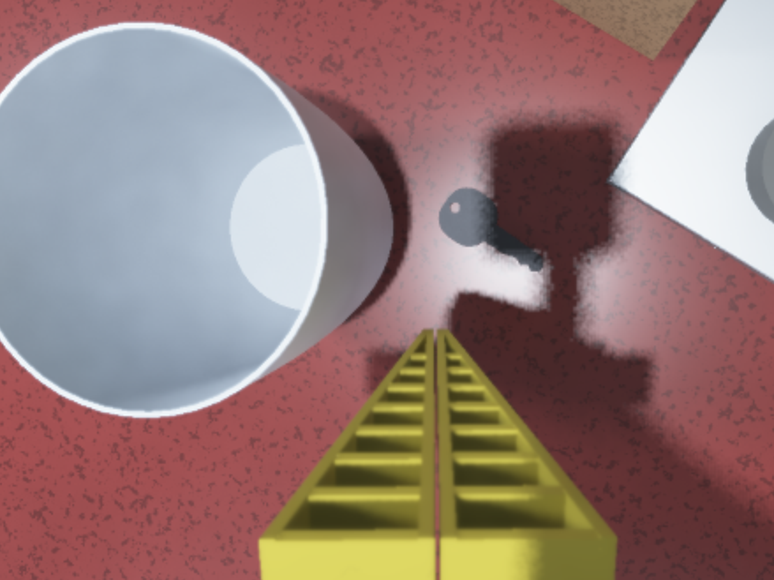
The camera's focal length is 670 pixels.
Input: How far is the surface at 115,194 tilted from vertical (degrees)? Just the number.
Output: 4
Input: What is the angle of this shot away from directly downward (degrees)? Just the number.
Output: 13
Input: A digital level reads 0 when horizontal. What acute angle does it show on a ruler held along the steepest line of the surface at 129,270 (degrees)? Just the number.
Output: 86
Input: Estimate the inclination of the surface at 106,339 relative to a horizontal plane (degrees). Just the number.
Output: 89
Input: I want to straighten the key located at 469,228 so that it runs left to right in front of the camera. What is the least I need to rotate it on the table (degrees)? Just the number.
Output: 35
